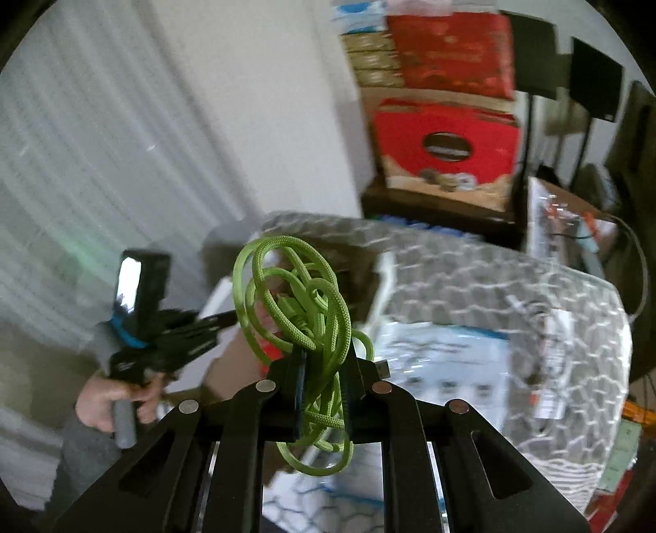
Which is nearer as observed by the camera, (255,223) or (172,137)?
(172,137)

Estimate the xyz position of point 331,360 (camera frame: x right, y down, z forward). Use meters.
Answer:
(0.004, 0.036, 0.099)

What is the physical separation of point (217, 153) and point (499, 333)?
0.459 metres

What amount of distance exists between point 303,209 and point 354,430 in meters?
0.496

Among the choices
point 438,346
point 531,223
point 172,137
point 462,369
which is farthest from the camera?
point 531,223

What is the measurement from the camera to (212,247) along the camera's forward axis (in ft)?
1.644

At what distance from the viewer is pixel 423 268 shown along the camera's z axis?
0.291 meters

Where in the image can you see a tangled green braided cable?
[295, 303]

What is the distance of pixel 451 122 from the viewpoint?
399 millimetres

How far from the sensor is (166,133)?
289 mm

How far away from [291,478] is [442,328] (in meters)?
0.208

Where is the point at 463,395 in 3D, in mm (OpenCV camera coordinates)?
(135, 117, 193)

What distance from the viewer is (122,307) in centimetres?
17.9

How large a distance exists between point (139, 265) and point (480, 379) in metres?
0.331

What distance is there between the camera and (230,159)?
348 millimetres

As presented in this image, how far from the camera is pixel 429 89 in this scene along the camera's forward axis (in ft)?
1.411

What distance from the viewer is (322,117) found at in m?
0.416

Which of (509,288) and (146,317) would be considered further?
(509,288)

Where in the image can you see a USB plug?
[381, 369]
